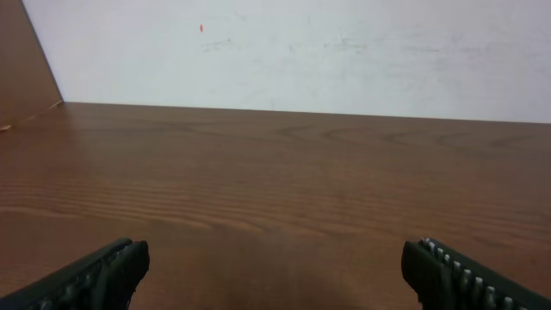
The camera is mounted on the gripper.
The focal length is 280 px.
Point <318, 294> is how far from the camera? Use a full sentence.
Point <318, 294> has a depth from the camera of 26.3 centimeters.
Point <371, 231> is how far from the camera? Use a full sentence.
Point <371, 231> has a depth from the camera of 33.0 centimeters.
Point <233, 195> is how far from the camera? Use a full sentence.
Point <233, 195> has a depth from the camera of 38.2 centimeters.
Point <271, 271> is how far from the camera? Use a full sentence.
Point <271, 271> has a depth from the camera of 28.3 centimeters.
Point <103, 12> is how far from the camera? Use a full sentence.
Point <103, 12> has a depth from the camera of 55.2 centimeters.
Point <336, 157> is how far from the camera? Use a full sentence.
Point <336, 157> has a depth from the camera of 46.9 centimeters.
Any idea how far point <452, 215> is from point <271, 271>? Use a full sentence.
Between point <452, 215> and point <271, 271>, the distance is 24.3 centimeters.
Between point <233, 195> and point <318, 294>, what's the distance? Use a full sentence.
Between point <233, 195> and point <318, 294>, the distance is 17.2 centimeters.
